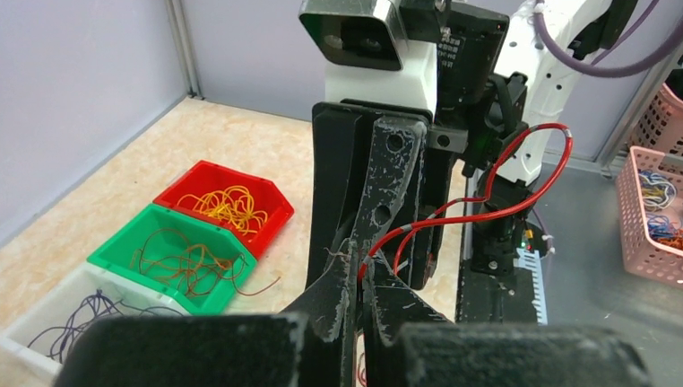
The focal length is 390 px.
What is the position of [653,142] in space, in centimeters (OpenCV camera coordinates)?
(66.5, -10.9, 78.5)

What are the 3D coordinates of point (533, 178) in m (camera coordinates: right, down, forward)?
(0.277, -0.022, 0.542)

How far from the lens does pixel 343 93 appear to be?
19.7cm

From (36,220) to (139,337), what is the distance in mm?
810

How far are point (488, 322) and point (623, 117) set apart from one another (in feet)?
1.830

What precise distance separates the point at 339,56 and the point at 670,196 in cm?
82.1

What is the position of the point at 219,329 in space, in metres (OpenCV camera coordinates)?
(-0.010, 0.012, 0.033)

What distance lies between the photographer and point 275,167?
0.801 metres

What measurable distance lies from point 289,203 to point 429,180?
0.475 m

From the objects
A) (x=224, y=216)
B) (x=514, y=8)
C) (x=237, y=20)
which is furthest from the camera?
(x=237, y=20)

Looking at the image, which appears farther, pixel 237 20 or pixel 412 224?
pixel 237 20

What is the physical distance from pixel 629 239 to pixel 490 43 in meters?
0.603

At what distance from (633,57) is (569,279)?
445 mm

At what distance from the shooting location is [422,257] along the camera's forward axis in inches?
8.06

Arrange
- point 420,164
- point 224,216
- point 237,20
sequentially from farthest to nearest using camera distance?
point 237,20 → point 224,216 → point 420,164

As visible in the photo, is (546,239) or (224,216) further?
(546,239)

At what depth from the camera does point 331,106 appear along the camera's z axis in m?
0.190

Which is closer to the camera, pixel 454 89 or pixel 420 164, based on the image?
pixel 420 164

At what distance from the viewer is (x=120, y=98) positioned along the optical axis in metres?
0.828

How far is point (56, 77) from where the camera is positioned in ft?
2.247

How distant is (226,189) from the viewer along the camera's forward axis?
2.181 ft

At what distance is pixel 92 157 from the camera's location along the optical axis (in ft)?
2.571

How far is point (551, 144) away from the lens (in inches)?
33.77
